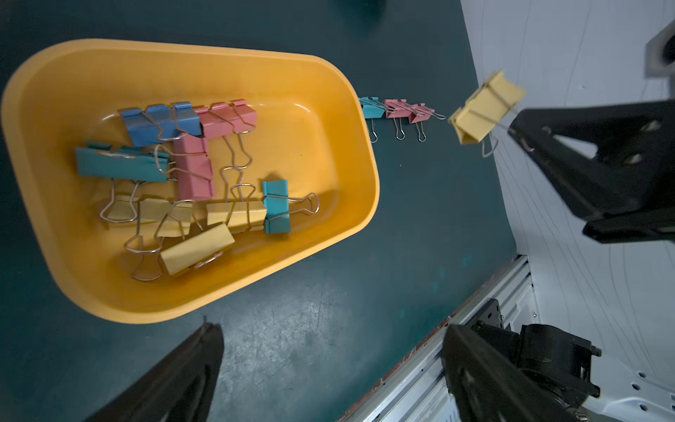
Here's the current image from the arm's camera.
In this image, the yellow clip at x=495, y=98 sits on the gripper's right.
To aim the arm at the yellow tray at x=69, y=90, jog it 0.161 m to the left and 0.082 m up.
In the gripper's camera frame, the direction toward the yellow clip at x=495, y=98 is up.
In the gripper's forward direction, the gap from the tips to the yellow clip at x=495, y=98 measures 0.129 m.
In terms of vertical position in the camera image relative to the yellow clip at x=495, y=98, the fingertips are further down.
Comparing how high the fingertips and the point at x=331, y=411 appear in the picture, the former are higher.
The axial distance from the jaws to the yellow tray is 0.095 m.
